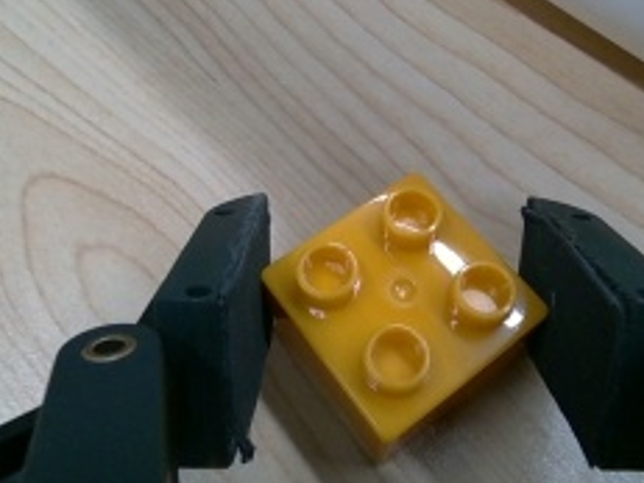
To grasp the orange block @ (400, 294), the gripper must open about 1.2 inches.
